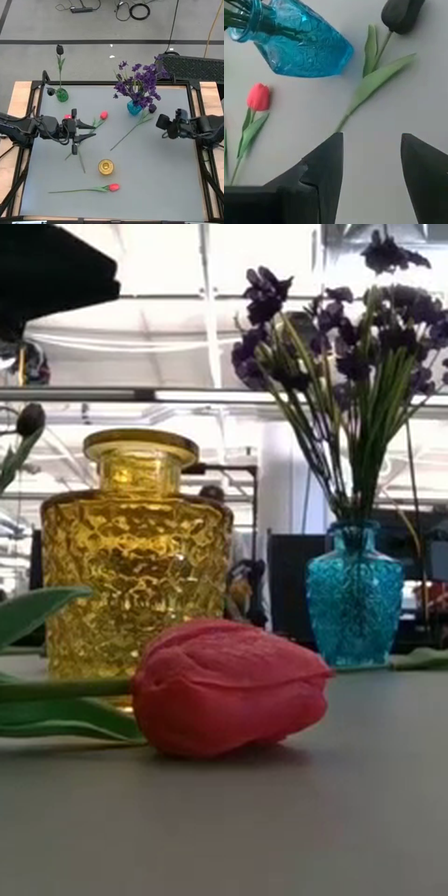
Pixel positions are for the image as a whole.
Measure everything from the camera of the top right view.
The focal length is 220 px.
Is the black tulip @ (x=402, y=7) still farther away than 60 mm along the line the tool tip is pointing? yes
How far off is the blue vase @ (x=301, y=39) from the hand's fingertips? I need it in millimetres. around 142 mm
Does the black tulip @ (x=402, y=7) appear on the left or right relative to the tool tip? right
